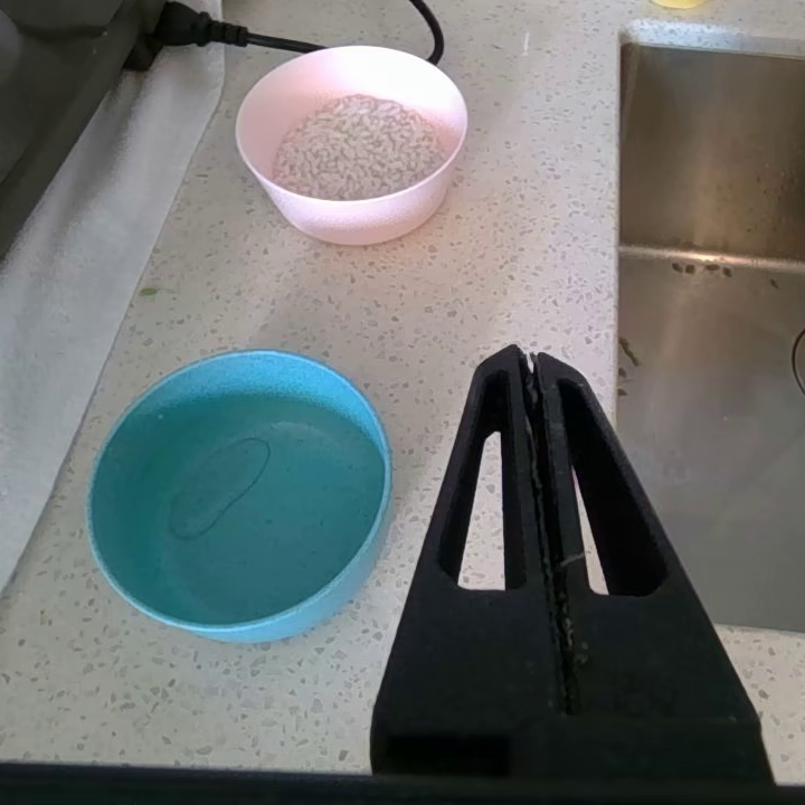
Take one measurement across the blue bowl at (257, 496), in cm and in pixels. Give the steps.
True size ≈ 11.7 cm
Endpoints: (96, 464), (382, 521)
Apparent size = sqrt((382 - 96)^2 + (521 - 464)^2) = 292 px
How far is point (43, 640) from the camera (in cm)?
30.2
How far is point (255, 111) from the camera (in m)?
0.41
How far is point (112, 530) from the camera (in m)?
0.28
